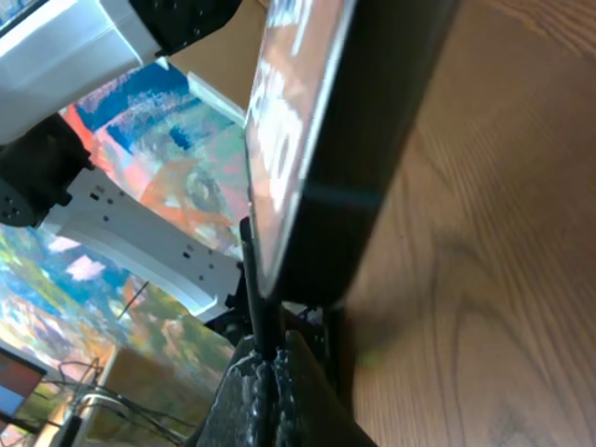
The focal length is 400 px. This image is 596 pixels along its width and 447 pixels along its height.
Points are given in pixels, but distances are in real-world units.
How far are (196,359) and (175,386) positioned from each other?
24.2 cm

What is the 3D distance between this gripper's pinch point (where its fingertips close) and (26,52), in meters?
0.26

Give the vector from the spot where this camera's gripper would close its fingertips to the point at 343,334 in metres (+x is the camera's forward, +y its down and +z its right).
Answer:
(0.423, 0.106, 0.065)

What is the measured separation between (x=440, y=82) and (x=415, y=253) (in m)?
0.33

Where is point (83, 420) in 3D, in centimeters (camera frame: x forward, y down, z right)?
(125.6, 64.7, -70.3)

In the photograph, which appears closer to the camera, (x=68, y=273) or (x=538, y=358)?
(x=538, y=358)

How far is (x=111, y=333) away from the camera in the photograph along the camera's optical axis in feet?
4.83

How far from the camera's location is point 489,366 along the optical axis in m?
0.35

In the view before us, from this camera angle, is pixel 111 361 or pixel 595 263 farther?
pixel 111 361

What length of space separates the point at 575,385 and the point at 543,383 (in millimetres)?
20

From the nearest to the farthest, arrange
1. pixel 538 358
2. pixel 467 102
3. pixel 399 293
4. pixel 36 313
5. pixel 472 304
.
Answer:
pixel 538 358 → pixel 472 304 → pixel 399 293 → pixel 467 102 → pixel 36 313

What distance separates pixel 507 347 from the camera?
1.137ft

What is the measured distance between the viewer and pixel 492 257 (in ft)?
1.33

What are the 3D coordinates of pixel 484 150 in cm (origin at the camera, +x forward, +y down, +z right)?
(50.0, -8.7, 22.1)

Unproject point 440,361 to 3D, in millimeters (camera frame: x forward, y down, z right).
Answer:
(387, 128, 131)

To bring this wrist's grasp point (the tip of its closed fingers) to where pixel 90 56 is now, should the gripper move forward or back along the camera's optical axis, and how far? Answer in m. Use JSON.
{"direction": "forward", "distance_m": 0.138}

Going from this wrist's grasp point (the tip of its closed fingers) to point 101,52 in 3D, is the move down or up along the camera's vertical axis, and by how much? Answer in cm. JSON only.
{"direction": "up", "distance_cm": 13.7}

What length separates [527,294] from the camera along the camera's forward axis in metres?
0.36

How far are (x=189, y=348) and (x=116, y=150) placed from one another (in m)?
0.86

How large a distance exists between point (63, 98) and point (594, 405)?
0.41 m

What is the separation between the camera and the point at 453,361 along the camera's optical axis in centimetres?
37.7

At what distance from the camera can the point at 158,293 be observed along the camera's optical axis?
133.6 cm

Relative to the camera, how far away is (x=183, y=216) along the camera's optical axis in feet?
3.65

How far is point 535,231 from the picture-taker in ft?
1.26

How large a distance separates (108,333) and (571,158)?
152.8 cm

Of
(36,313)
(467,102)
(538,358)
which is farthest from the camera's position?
(36,313)

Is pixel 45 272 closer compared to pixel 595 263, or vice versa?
pixel 595 263
